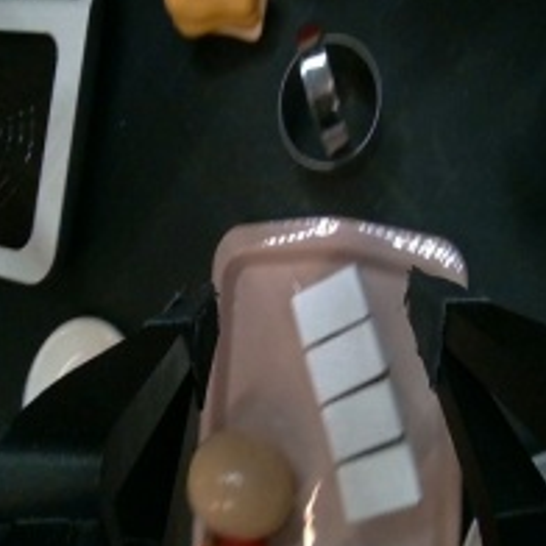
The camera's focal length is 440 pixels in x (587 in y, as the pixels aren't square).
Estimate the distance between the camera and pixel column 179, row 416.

approx. 0.118 m

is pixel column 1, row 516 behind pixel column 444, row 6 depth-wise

no

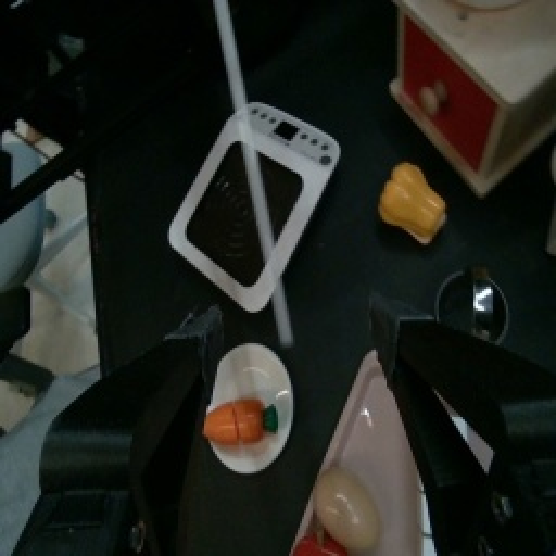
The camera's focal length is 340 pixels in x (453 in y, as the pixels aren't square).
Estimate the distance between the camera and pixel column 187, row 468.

approx. 0.106 m

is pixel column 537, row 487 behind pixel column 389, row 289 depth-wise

no

